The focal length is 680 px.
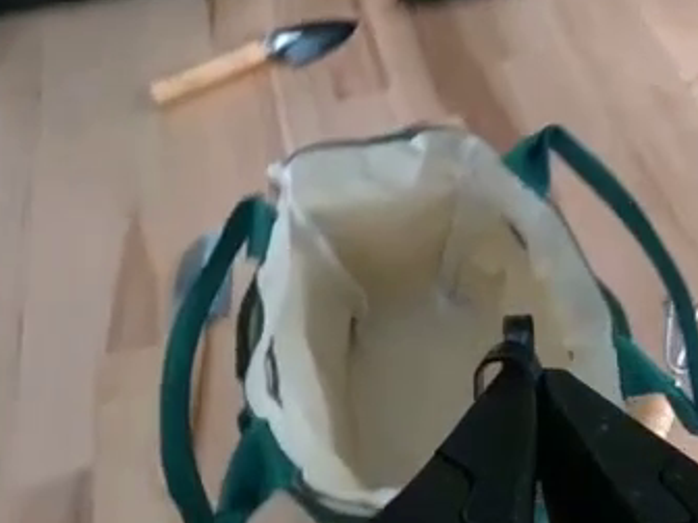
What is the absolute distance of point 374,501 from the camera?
8.91 inches

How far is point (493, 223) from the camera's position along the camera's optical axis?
12.67 inches

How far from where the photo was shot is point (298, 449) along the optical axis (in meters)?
0.24

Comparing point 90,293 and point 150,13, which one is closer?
point 90,293

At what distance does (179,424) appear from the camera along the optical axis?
0.895 ft

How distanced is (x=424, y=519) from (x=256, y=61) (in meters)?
0.54

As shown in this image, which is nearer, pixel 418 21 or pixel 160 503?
pixel 160 503

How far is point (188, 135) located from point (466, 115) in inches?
8.25

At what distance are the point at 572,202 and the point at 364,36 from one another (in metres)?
0.24

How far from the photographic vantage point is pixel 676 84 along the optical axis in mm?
491

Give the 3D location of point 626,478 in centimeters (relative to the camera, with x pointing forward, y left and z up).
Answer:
(6.3, -2.8, -2.2)

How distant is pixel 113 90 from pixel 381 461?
1.237 ft

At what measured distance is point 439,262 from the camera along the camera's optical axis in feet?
1.31

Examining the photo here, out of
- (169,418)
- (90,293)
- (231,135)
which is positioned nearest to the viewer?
(169,418)

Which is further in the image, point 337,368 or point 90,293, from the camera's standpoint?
point 90,293

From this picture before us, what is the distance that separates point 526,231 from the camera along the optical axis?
29.2 centimetres

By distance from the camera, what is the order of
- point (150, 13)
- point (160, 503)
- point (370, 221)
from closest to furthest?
point (370, 221) → point (160, 503) → point (150, 13)

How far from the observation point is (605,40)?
52.7 cm

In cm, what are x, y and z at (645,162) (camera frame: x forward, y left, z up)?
(45.5, -21.2, 7.2)

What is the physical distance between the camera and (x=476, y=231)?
0.35 meters

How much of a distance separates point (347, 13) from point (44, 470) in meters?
0.41

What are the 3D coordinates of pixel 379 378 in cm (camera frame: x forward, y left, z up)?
(40.2, -1.9, -7.0)

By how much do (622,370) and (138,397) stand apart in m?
0.29
